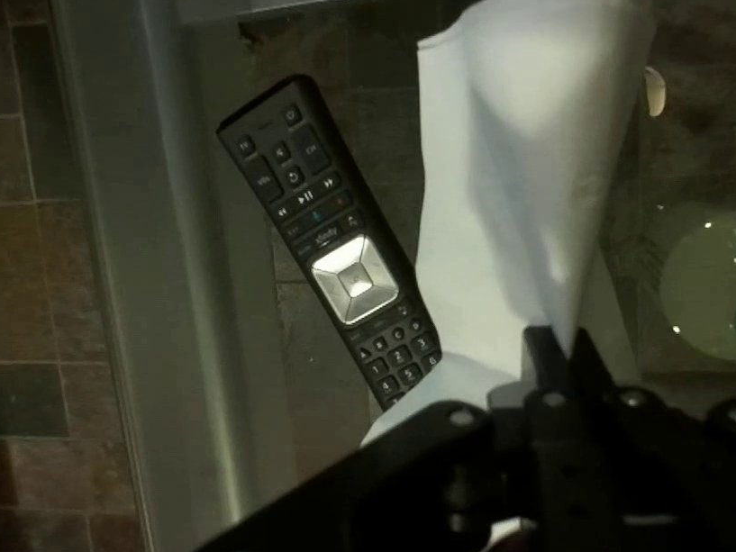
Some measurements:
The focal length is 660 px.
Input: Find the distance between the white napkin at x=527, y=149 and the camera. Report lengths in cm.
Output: 15.4cm.
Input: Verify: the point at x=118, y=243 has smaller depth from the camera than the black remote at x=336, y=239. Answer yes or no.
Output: No.
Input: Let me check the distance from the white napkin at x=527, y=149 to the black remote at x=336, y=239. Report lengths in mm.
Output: 163mm.
